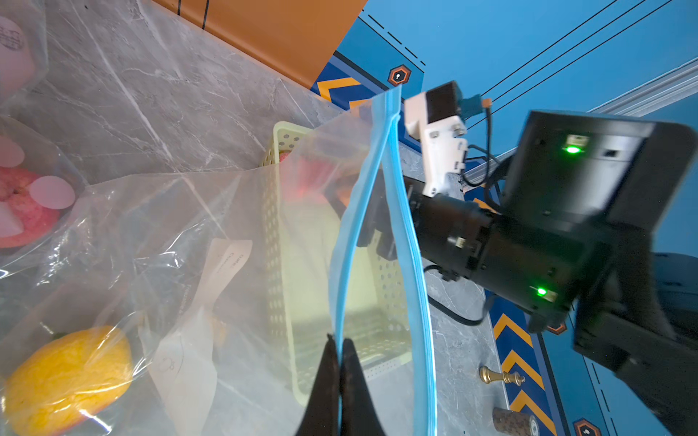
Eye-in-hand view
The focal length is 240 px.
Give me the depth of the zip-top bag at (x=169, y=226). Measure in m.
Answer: 0.279 metres
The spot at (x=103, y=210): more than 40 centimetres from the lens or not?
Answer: no
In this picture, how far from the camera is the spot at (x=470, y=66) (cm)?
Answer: 48.3 centimetres
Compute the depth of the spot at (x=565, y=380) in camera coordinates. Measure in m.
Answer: 0.548 metres
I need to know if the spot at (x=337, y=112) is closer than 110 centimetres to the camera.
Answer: yes
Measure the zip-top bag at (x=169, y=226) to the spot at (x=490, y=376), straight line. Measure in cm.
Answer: 63.7 centimetres
